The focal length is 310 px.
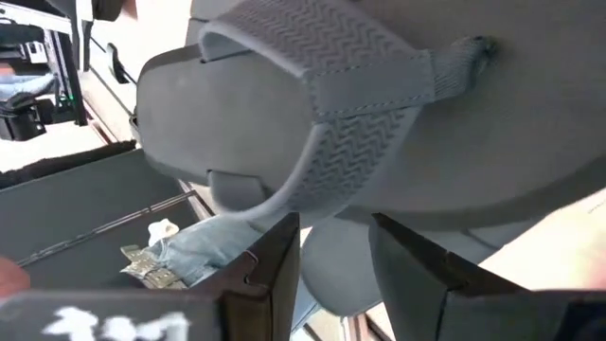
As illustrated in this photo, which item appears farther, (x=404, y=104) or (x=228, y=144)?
(x=228, y=144)

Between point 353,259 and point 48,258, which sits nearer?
point 353,259

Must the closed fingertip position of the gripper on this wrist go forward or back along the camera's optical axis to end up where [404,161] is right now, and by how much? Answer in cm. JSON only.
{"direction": "forward", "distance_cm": 2.1}

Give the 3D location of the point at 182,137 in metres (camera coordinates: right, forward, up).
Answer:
(-0.084, 0.208, 0.024)

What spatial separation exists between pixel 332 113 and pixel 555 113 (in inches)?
2.78

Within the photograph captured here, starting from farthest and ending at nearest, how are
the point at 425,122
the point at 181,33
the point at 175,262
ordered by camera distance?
the point at 175,262 > the point at 181,33 > the point at 425,122

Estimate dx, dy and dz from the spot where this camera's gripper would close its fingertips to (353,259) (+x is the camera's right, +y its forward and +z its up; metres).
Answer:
(0.027, 0.123, -0.048)

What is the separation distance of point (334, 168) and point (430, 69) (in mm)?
43

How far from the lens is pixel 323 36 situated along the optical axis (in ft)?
0.332

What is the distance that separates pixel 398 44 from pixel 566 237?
0.143 m

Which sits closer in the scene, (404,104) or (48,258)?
(404,104)

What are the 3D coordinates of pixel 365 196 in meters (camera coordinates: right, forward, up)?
(0.028, 0.143, -0.011)

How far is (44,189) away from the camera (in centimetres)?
197.6

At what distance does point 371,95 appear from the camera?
9.5cm

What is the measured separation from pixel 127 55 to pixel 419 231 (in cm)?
49.2

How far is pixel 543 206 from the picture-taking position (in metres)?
0.106

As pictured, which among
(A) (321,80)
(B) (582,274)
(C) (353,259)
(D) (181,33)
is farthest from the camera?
(D) (181,33)

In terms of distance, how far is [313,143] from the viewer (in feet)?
0.319

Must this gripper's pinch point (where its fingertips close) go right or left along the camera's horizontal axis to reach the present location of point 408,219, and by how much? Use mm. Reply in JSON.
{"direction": "right", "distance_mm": 36}

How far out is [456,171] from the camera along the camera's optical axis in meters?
0.119

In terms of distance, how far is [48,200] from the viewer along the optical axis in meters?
1.952

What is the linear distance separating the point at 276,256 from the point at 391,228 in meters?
0.036

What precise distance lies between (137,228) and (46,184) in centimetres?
65.5

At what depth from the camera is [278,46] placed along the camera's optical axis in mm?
102

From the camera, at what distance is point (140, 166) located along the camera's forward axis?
2284 millimetres

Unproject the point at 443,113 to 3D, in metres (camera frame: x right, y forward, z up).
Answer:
(0.054, 0.117, 0.023)

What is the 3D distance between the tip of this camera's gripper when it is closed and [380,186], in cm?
3.9
